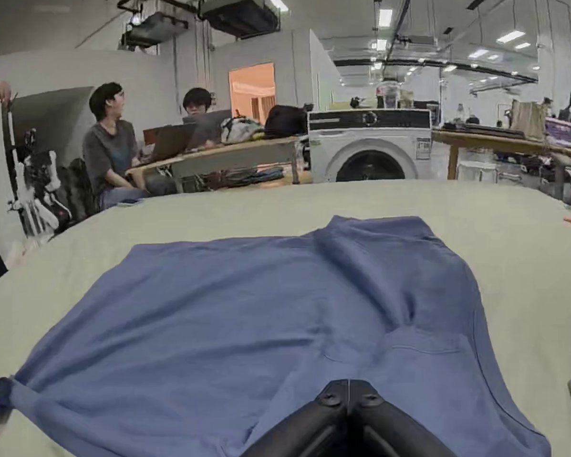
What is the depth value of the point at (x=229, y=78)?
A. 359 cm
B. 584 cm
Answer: B
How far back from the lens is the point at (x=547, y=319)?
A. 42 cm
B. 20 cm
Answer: B
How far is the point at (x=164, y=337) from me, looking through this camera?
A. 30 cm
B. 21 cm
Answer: A
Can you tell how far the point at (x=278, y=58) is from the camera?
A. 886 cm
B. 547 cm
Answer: B
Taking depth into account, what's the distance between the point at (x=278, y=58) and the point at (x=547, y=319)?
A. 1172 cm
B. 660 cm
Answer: B
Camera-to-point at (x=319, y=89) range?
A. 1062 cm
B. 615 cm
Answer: B
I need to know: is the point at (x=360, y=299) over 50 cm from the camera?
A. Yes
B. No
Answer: B
